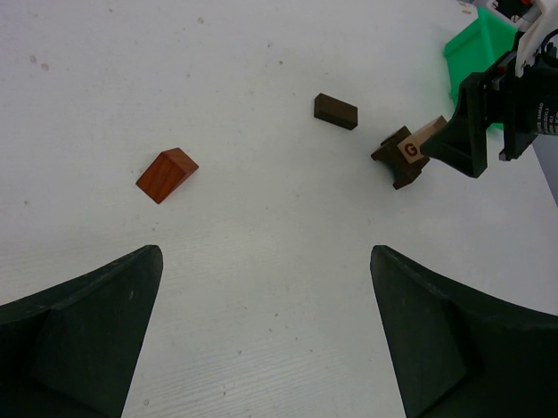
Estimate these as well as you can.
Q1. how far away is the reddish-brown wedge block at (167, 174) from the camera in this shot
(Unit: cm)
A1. 33.2 cm

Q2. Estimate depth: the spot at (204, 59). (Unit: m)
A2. 0.418 m

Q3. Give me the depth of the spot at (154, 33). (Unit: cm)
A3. 40.1 cm

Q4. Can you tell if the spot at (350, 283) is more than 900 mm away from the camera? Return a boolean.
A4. False

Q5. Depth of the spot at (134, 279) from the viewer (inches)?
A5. 4.8 in

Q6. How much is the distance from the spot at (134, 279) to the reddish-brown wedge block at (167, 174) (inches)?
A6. 8.8 in

